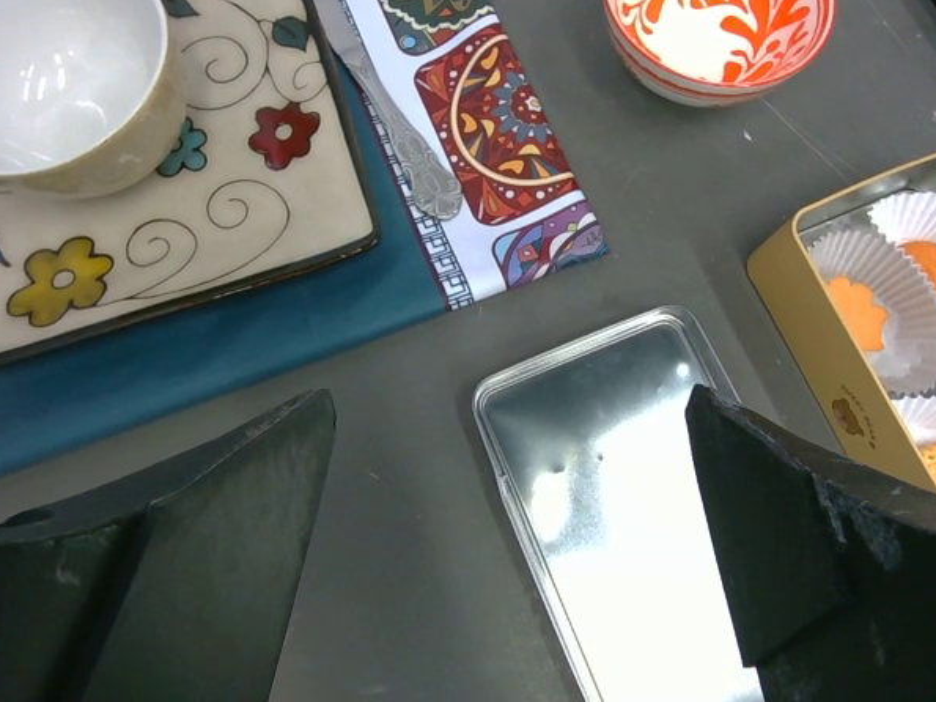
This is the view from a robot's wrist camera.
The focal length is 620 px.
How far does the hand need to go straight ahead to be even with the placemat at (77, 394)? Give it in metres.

0.076

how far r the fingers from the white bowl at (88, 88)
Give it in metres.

0.300

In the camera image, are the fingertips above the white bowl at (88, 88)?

no

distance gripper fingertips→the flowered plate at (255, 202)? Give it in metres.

0.217

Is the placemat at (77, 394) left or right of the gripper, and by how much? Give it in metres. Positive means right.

-0.202

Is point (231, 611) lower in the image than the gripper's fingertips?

yes

